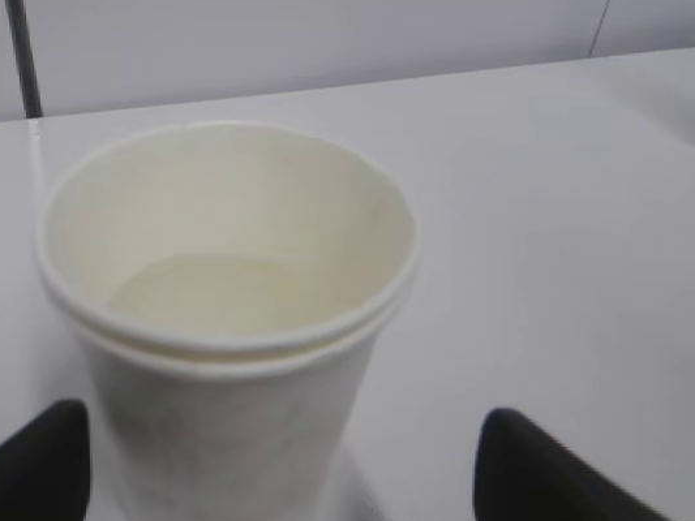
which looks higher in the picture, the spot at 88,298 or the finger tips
the spot at 88,298
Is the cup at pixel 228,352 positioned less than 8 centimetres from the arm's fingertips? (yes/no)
yes
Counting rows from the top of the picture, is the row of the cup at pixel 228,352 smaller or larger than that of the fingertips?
smaller
